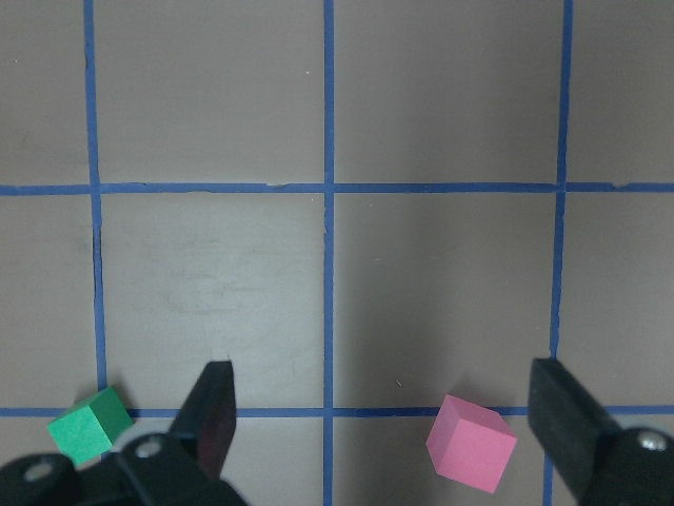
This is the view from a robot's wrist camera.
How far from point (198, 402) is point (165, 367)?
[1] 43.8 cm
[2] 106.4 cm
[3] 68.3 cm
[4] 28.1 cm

[1] 43.8 cm

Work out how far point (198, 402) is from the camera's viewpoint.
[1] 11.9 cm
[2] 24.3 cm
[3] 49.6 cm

[1] 11.9 cm

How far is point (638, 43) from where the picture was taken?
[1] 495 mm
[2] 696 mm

[1] 495 mm

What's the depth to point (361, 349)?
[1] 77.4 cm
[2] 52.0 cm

[2] 52.0 cm

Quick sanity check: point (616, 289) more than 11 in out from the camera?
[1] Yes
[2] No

[1] Yes

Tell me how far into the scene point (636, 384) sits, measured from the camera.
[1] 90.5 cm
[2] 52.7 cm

[2] 52.7 cm

